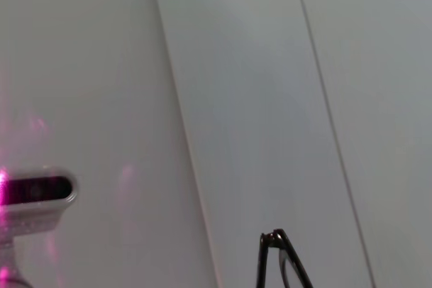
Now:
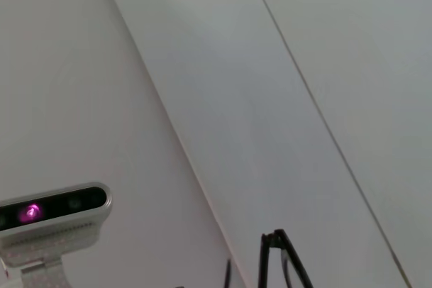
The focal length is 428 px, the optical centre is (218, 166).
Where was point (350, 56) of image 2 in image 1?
[373, 84]
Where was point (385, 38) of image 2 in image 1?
[415, 75]
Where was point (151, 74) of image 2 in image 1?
[163, 51]
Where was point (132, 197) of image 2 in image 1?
[115, 172]
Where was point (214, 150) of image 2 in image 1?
[210, 144]
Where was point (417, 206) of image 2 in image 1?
[403, 253]
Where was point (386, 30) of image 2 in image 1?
[418, 67]
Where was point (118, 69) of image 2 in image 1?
[131, 38]
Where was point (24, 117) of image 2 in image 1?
[22, 64]
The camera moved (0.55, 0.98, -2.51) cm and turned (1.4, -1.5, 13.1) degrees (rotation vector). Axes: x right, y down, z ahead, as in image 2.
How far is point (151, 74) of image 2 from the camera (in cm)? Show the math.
In image 1: (163, 51)
Lens distortion: small
Corrected for the turn = (163, 51) rotated by (-1.4, 1.5, -13.1) degrees = (151, 76)
Disparity in y = 76 − 74 = 2 px, too small to triangulate
Depth by eye ≈ 79.8 cm
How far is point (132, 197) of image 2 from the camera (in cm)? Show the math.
In image 1: (115, 172)
Lens distortion: small
Corrected for the turn = (115, 172) rotated by (-1.4, 1.5, -13.1) degrees = (132, 204)
Disparity in y = 204 − 197 = 7 px, too small to triangulate
Depth by eye ≈ 77.7 cm
